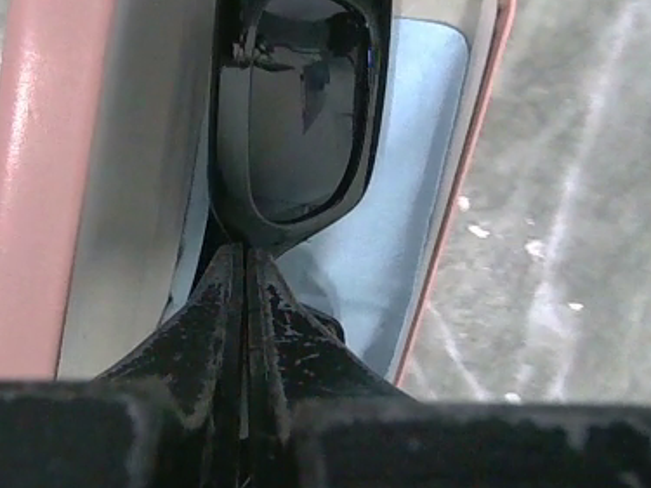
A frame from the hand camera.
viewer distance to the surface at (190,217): 0.157 meters
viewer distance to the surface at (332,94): 0.153 meters
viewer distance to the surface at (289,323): 0.103 meters
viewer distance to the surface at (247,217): 0.153 meters
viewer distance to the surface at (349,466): 0.033 meters
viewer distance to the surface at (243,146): 0.148 meters
